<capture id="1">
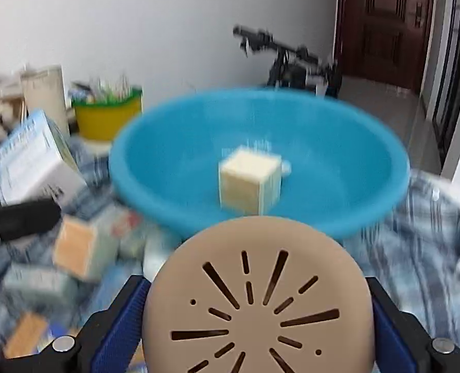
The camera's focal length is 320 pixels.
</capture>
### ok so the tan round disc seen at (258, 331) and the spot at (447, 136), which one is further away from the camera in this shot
The spot at (447, 136)

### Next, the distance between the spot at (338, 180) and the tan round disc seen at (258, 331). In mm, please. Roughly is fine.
~368 millimetres

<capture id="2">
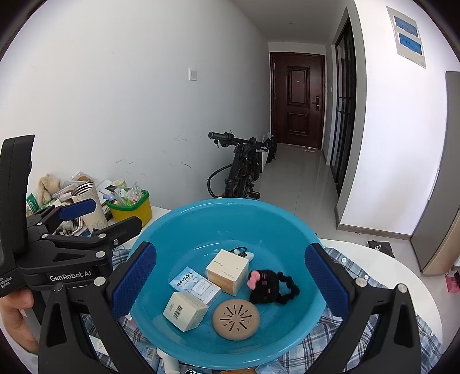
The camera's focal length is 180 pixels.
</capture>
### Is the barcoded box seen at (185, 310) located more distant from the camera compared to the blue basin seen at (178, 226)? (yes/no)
No

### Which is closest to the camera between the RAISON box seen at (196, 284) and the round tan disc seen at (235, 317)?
The round tan disc

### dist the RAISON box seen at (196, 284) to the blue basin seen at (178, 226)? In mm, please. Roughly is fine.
~133 millimetres

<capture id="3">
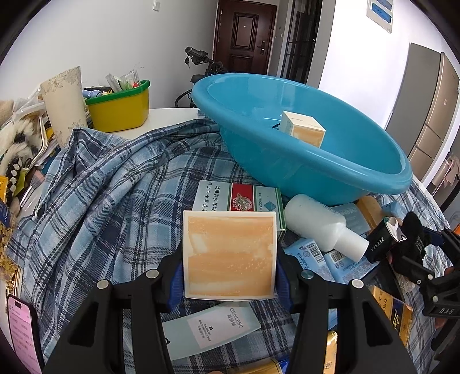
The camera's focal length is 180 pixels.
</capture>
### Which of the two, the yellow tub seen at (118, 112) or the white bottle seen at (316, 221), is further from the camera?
The yellow tub

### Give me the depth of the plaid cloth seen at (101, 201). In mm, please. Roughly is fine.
~136 millimetres

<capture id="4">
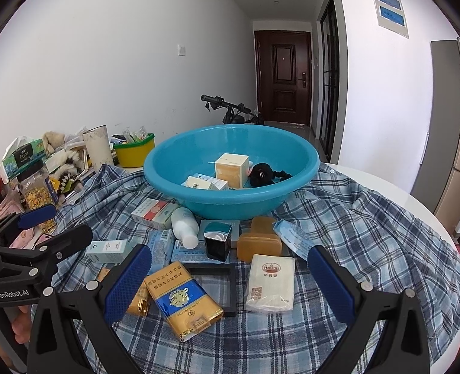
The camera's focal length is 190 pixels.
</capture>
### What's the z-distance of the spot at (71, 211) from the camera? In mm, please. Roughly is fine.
~319 millimetres

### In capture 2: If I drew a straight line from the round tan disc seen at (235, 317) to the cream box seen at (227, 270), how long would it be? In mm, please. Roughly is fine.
~90 millimetres

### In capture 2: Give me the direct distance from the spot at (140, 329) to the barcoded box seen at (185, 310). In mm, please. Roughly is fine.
~82 millimetres

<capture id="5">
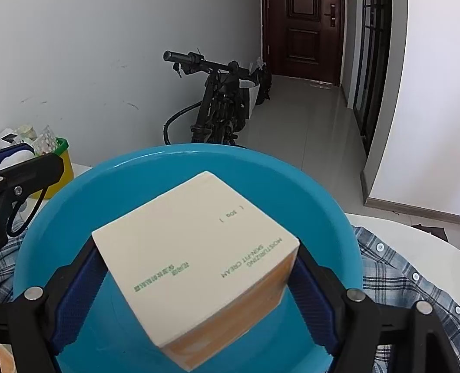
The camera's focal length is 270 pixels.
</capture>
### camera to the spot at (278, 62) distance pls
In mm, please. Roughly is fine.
~3700 millimetres

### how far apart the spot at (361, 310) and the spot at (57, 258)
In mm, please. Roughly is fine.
~297 millimetres

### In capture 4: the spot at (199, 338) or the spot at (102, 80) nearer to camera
The spot at (199, 338)

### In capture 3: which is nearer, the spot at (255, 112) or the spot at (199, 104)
The spot at (199, 104)

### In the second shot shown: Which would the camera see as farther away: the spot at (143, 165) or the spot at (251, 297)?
The spot at (143, 165)

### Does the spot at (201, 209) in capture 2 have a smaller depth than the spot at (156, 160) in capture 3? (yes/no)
No

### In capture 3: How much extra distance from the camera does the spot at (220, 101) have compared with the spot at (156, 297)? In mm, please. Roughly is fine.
~184 millimetres

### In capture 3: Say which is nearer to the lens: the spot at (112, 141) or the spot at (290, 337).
The spot at (290, 337)

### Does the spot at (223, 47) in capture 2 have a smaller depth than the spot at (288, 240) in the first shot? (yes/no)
No

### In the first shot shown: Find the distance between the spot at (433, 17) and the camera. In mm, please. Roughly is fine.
~2841 millimetres

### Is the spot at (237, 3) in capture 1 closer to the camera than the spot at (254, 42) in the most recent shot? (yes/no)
Yes

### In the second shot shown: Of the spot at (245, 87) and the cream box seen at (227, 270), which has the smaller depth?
The cream box seen at (227, 270)

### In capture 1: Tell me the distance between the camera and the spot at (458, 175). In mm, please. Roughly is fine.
~1314 millimetres

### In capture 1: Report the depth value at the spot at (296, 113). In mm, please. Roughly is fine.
~485 millimetres

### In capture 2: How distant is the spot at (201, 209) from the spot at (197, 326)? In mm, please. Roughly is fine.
~253 millimetres

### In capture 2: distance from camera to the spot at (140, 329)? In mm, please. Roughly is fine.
~158 millimetres

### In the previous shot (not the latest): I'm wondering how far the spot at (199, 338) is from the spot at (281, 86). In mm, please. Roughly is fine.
~4293 millimetres

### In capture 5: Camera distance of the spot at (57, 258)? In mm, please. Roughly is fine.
~248 millimetres

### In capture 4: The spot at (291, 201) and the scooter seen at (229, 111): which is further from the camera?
The scooter seen at (229, 111)

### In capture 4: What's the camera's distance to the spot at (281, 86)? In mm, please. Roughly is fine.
~3536 millimetres

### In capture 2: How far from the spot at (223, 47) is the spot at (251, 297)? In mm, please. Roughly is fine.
~1943 millimetres

